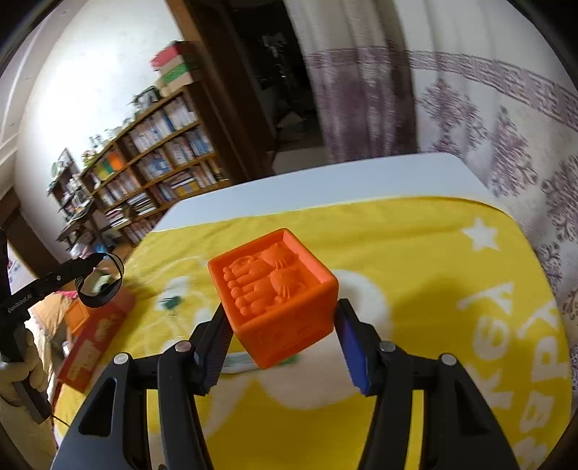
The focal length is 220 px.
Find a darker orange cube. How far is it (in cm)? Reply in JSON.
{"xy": [277, 294], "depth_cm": 10.2}
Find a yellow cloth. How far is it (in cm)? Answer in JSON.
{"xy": [442, 274], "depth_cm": 19.5}
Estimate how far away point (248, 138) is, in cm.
148.4
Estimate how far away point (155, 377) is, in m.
0.06
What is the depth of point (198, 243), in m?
0.40
